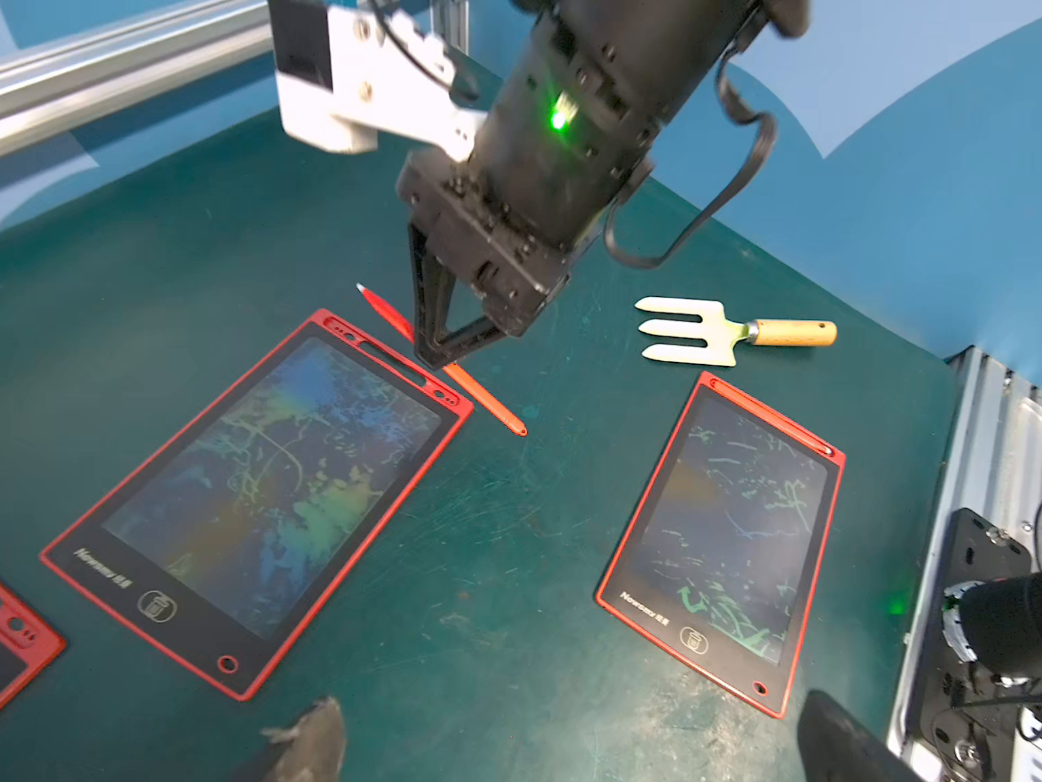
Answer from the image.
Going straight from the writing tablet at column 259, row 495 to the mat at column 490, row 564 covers 15.2 centimeters.
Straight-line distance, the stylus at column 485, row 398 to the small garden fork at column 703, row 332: 21.2 centimeters.
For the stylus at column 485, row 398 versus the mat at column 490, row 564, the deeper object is the stylus.
